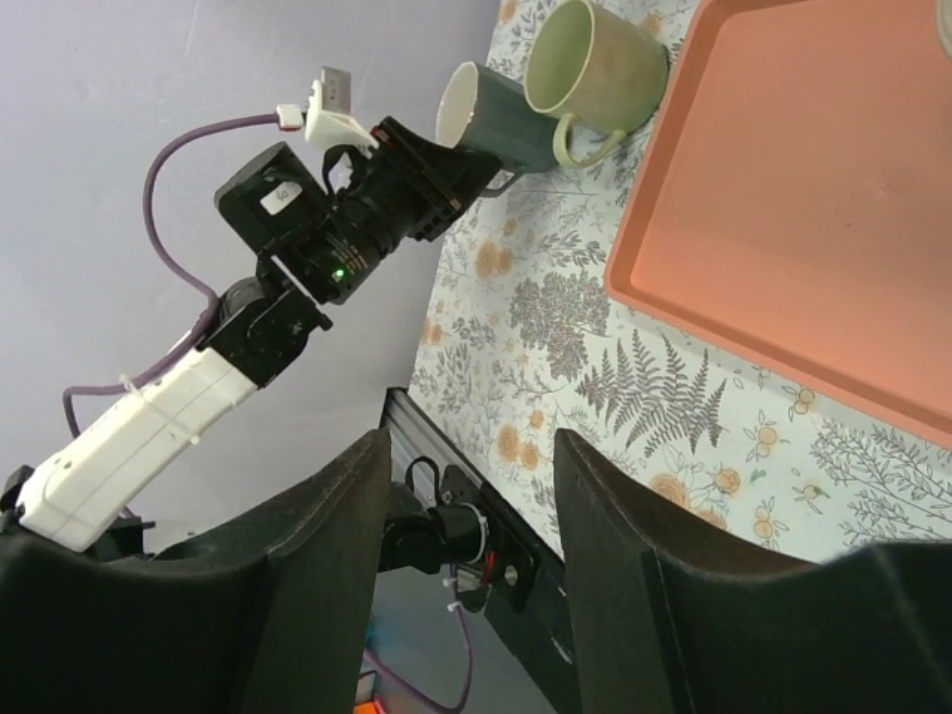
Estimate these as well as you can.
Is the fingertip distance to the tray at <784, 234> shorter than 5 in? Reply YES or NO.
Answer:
NO
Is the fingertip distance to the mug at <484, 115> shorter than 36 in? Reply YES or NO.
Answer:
YES
